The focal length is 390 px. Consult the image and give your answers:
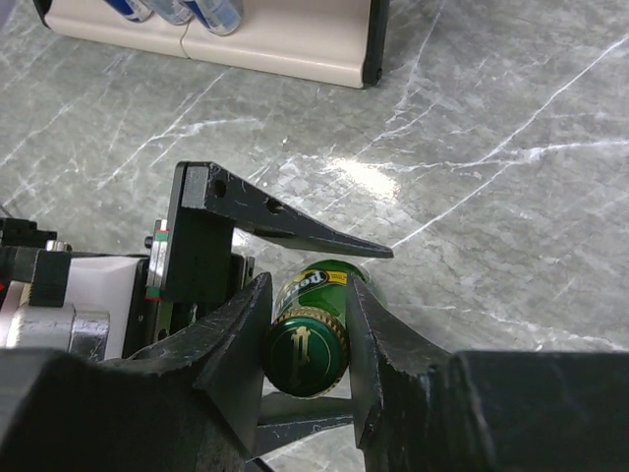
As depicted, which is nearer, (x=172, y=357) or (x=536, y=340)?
(x=172, y=357)

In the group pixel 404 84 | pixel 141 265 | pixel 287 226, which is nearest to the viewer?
pixel 141 265

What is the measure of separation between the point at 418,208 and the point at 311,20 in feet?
0.777

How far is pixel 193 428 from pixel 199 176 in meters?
0.121

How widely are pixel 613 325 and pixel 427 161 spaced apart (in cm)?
22.9

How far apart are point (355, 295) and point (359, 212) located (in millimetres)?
304

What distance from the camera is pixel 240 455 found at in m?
0.081

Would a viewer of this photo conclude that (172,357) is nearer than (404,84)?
Yes

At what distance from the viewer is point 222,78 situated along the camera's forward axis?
18.76 inches

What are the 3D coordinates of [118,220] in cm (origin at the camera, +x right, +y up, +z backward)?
(-26.8, 1.7, -50.7)

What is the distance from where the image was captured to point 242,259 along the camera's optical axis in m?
0.240

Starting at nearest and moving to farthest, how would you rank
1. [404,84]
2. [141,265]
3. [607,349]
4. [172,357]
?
1. [172,357]
2. [141,265]
3. [607,349]
4. [404,84]

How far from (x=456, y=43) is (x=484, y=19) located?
0.117 feet

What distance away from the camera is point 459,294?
0.386m

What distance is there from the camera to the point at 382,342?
0.080 meters

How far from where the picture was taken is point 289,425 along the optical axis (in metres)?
0.187

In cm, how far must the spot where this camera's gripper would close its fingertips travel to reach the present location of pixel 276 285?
29.7

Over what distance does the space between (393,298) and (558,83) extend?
0.267 metres

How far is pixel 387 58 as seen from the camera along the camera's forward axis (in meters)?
0.421

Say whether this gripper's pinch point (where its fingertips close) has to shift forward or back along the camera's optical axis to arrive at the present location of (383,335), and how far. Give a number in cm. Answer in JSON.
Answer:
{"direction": "back", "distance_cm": 6.4}

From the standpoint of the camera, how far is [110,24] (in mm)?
498

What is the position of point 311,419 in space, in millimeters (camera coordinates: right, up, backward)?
(-5, -93, -194)

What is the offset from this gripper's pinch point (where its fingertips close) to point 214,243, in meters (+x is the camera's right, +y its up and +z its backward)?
(-0.047, 0.014, -0.040)

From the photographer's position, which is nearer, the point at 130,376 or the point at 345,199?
the point at 130,376

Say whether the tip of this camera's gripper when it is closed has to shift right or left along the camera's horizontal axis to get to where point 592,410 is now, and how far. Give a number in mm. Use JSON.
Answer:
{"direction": "right", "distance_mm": 27}

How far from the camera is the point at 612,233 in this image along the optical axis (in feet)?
1.156

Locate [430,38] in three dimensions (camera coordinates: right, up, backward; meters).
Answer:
(0.116, 0.208, -0.409)
